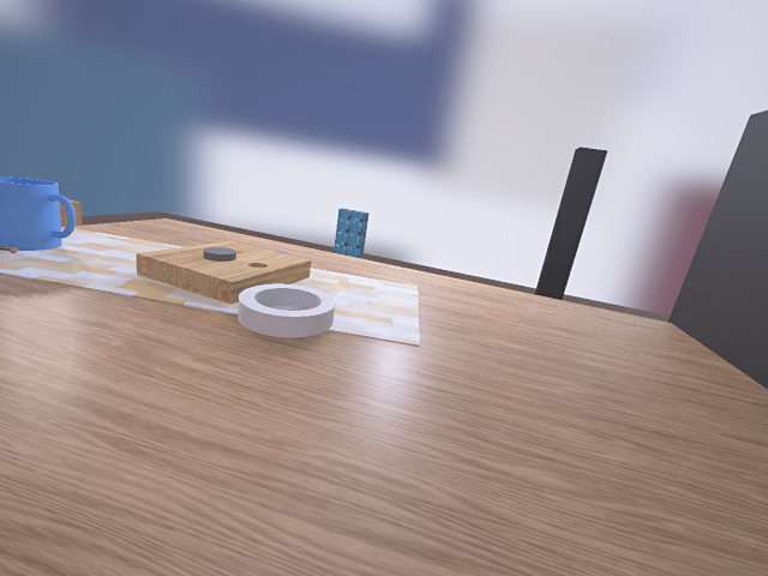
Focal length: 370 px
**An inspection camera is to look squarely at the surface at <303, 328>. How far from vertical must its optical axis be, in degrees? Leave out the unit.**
90

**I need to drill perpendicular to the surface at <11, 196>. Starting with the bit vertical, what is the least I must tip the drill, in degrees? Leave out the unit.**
89

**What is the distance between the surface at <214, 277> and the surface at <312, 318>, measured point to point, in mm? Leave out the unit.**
148

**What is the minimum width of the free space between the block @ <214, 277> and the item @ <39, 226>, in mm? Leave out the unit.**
139

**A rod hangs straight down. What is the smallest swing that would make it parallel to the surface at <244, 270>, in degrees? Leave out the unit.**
88

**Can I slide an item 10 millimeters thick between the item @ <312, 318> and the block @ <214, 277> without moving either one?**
Yes

